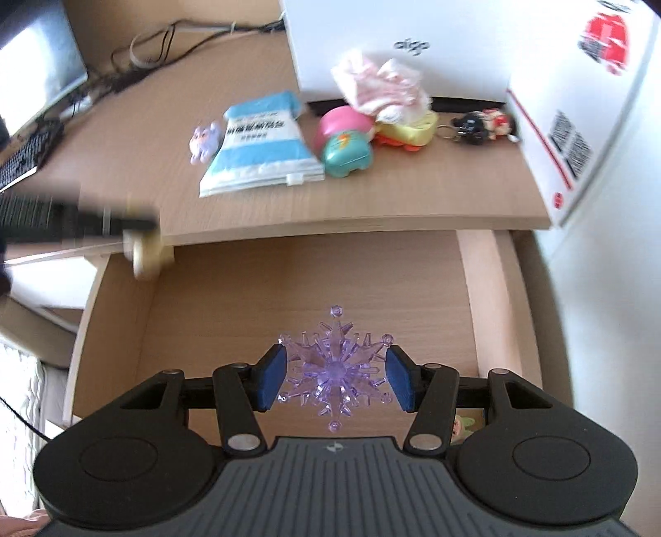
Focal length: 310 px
Input: i need the depth for the point at (216, 44)
No need to be exact.
Output: 0.52 meters
Input: Give the pixel coordinates of a blue-and-white packet.
Output: (260, 144)
Input: Is the point at (457, 141) out past 0.4 meters from the camera? Return a boolean.
Output: False
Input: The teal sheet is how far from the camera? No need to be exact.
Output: No teal sheet in this image
Input: Say the depth of the open wooden drawer at (289, 289). No need to be exact.
Output: 0.31 meters
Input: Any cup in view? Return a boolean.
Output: False
Input: How far from the camera would you say the dark keychain is? No need to be exact.
Output: 0.22 meters
